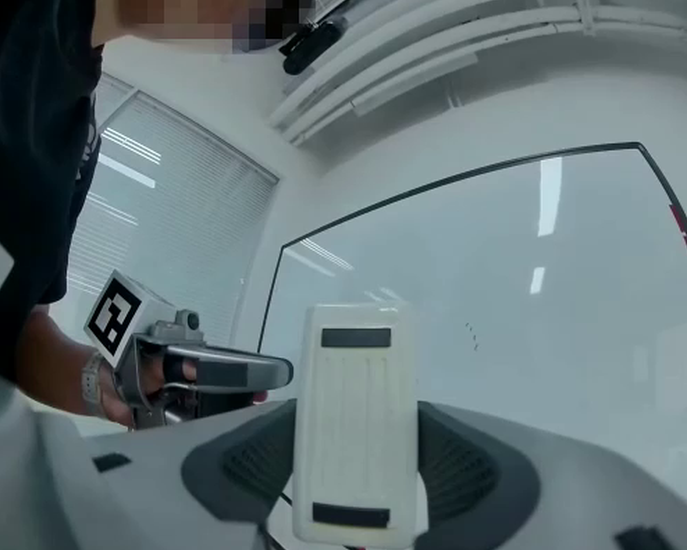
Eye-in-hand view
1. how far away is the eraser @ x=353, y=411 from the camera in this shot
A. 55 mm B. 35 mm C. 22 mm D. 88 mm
D. 88 mm
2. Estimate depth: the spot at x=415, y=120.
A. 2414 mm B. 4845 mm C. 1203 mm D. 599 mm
C. 1203 mm
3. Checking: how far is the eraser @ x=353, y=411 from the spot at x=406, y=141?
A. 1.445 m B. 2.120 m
A. 1.445 m
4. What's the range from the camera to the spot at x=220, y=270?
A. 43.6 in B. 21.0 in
A. 43.6 in
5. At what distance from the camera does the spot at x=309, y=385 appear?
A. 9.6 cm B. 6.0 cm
A. 9.6 cm
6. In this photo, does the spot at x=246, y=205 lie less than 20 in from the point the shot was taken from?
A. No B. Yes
A. No
